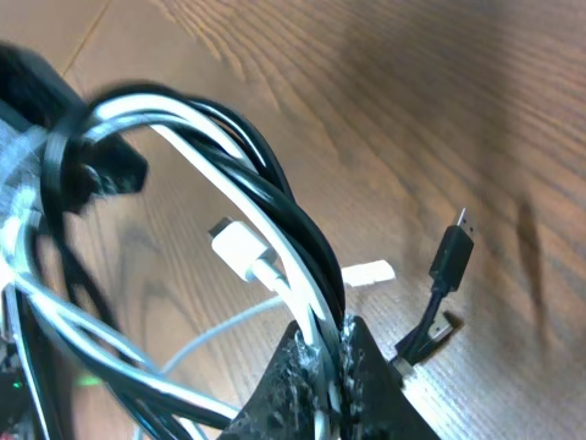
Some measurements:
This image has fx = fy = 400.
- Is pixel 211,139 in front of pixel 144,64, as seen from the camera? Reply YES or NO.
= YES
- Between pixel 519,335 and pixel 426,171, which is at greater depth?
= pixel 426,171
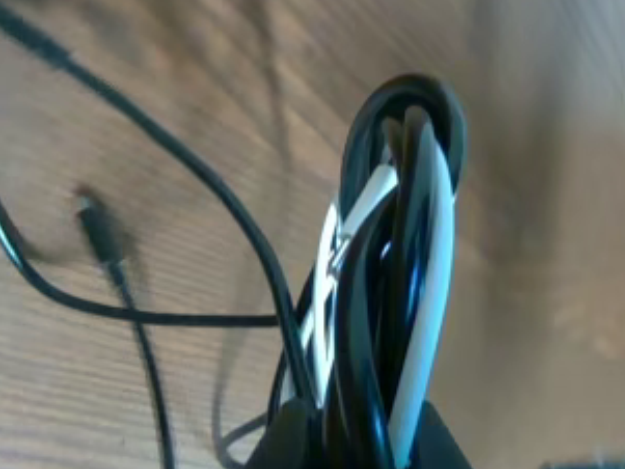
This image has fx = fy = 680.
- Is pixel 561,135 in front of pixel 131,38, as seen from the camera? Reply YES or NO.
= NO
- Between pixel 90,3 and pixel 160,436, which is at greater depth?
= pixel 160,436
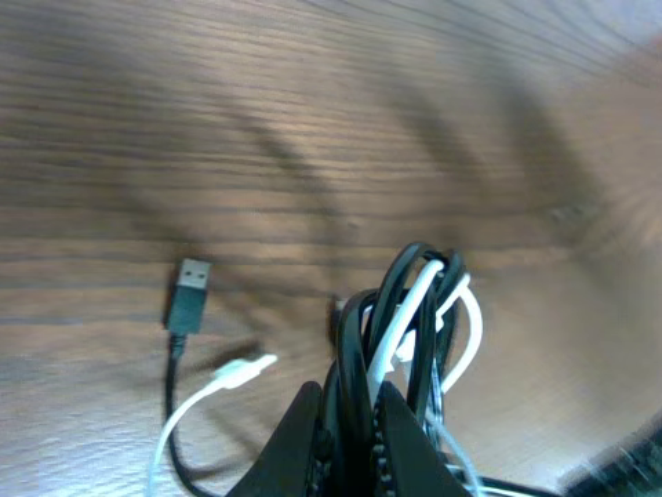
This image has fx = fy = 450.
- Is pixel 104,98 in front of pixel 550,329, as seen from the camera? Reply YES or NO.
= YES
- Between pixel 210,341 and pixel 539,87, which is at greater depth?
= pixel 539,87
